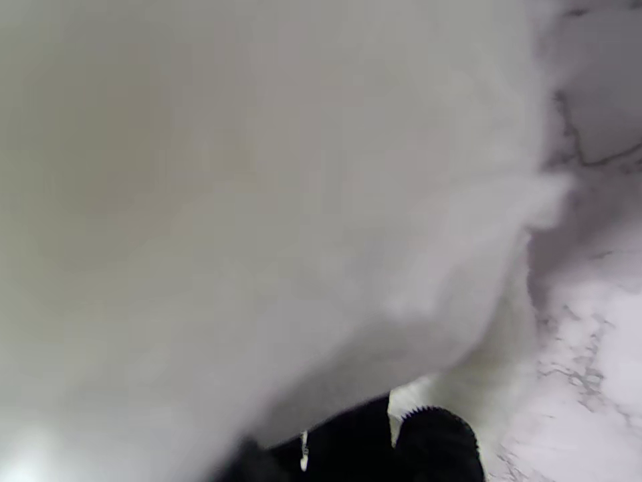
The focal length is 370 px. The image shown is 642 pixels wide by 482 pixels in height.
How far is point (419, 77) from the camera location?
115mm

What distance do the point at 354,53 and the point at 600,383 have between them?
17.0cm

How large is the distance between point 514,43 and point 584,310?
101 mm

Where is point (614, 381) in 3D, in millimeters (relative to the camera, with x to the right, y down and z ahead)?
(121, 59, 166)

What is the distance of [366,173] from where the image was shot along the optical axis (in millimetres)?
128

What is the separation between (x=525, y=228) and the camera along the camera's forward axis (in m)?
0.137

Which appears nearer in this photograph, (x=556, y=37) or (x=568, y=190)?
(x=556, y=37)

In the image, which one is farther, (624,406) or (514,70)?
(624,406)

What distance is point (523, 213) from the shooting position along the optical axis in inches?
5.27

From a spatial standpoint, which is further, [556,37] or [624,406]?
[624,406]

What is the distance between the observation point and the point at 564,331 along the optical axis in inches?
6.26

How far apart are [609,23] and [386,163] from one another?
6.2cm

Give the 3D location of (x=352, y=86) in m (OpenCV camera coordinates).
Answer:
(0.009, -0.048, 0.117)

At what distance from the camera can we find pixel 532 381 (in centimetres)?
18.1

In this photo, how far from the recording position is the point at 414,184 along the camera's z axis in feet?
0.423

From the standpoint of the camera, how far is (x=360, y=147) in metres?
0.125

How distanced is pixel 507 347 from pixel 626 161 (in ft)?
0.292
